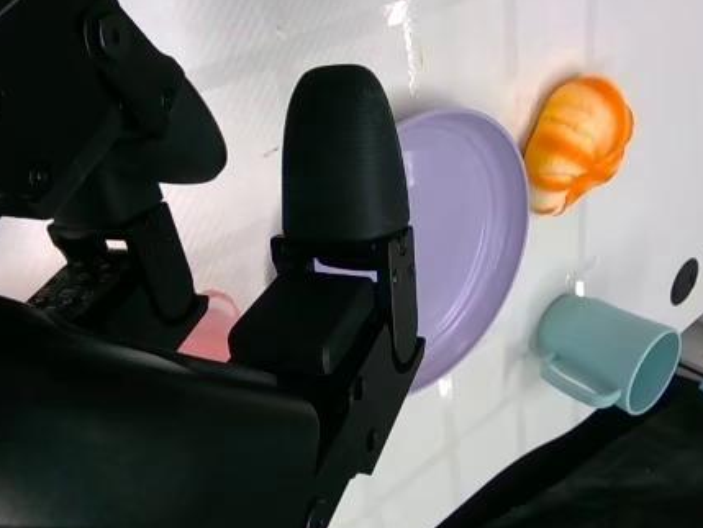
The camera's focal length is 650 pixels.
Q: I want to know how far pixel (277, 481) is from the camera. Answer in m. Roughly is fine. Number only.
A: 0.09
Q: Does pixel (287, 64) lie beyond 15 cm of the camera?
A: Yes
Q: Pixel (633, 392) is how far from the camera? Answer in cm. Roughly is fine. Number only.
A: 54
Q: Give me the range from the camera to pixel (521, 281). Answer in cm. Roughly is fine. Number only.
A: 54
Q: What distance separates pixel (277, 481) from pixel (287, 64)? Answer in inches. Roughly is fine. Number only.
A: 11
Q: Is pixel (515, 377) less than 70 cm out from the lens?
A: Yes
